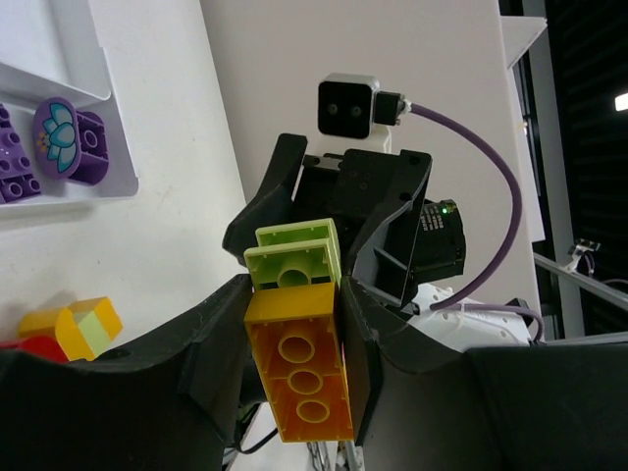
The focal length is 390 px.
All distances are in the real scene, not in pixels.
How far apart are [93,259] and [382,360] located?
0.336 meters

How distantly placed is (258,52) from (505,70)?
1.568 feet

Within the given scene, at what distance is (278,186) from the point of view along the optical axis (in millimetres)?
240

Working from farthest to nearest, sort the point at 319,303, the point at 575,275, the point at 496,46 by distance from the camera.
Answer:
the point at 575,275 → the point at 496,46 → the point at 319,303

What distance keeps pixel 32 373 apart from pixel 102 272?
1.149 ft

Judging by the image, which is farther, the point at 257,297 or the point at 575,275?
the point at 575,275

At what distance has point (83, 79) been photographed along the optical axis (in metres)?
0.334

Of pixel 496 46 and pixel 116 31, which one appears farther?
pixel 496 46

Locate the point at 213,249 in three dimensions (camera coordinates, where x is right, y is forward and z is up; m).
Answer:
(-0.156, 0.583, -0.013)

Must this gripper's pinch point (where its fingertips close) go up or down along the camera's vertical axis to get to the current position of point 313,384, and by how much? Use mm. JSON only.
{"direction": "down", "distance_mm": 38}

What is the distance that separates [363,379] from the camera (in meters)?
0.083

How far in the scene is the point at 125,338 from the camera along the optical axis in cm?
35.6

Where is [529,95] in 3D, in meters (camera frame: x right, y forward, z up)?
(1.919, 3.420, 1.309)

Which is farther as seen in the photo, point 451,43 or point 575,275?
point 575,275

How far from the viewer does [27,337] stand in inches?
9.98

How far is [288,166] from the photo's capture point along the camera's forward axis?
0.257 m

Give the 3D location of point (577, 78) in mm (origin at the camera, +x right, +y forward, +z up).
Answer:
(2221, 3226, 1386)

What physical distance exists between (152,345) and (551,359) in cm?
7.2

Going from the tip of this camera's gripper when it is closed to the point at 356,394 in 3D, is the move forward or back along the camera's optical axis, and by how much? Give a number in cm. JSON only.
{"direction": "back", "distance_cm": 5.4}

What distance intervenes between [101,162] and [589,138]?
3969 mm

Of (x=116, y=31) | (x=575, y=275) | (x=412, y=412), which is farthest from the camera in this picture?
(x=575, y=275)

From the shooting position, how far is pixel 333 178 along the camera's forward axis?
282mm

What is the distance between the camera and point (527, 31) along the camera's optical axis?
4.230 ft

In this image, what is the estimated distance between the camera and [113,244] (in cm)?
36.4

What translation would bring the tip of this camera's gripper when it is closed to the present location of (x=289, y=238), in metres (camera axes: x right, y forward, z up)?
(-0.005, 0.004, 0.017)

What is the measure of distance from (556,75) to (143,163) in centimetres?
398.0

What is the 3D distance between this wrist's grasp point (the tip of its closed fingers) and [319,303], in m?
0.018
